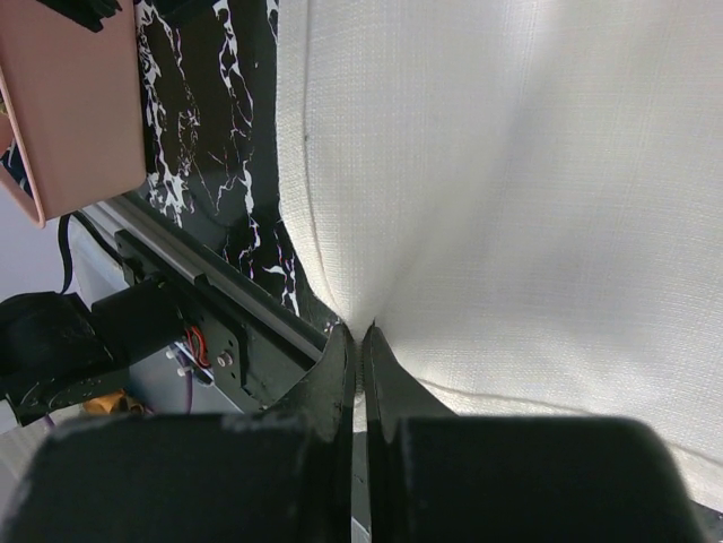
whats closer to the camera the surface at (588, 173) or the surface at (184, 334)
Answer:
the surface at (588, 173)
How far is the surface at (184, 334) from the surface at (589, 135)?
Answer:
365 millimeters
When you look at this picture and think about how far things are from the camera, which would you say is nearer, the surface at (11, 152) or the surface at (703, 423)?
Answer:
the surface at (703, 423)
